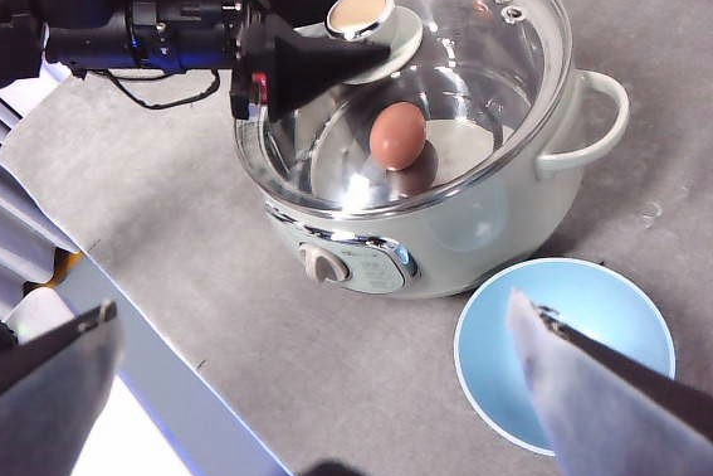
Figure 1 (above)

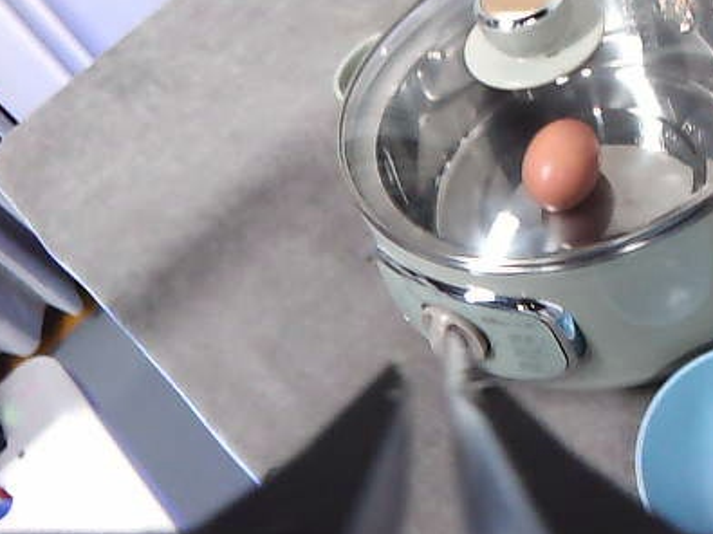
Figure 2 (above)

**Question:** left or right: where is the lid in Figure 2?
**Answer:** right

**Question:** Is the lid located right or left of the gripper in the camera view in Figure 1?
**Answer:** right

